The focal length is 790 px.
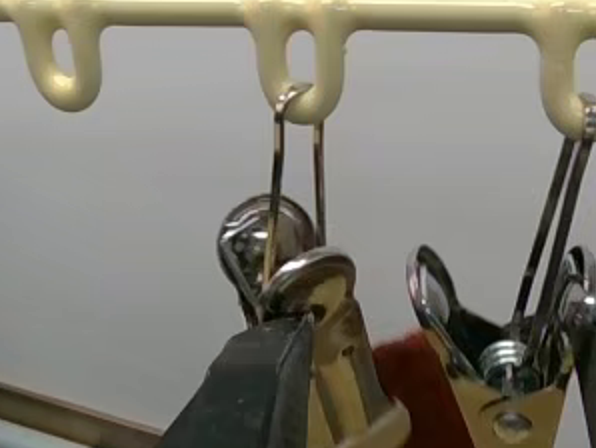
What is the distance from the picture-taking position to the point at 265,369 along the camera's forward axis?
0.270 feet

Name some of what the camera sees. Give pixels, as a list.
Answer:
- empty clip (505,375)

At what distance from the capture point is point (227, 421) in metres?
0.075

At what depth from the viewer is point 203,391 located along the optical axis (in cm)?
8.1

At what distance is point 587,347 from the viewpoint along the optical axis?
101 millimetres
